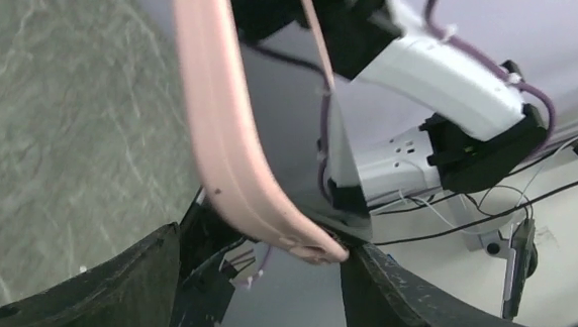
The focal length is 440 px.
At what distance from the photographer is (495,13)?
0.708m

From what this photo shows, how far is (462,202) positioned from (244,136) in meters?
0.856

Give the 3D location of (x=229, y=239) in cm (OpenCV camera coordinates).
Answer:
(-8.5, 11.0, 62.3)

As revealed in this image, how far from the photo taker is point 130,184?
0.565 metres

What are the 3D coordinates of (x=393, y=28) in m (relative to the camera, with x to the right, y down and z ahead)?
(0.077, -0.099, 0.327)

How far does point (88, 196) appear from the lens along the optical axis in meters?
0.505

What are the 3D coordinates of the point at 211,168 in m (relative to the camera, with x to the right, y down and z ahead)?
(-0.012, 0.001, 0.069)

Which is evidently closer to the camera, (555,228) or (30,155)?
(30,155)

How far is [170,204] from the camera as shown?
0.606 m

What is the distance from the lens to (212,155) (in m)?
0.069

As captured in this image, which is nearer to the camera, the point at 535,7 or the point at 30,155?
the point at 30,155

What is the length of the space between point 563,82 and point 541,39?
9.4cm

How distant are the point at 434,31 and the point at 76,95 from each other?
430 mm

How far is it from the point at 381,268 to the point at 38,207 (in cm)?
45.1

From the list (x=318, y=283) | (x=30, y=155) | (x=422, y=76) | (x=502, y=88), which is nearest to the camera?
(x=422, y=76)

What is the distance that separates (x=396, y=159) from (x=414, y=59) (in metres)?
0.173

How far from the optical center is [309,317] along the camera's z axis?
0.772 metres

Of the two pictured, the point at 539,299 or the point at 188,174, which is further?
the point at 539,299

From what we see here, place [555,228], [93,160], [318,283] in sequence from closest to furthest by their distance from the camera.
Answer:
[93,160], [318,283], [555,228]

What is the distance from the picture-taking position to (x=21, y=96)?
48.6 centimetres

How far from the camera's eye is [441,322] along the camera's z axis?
2.82 inches

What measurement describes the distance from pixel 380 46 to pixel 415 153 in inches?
7.69

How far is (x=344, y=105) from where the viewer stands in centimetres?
80.6
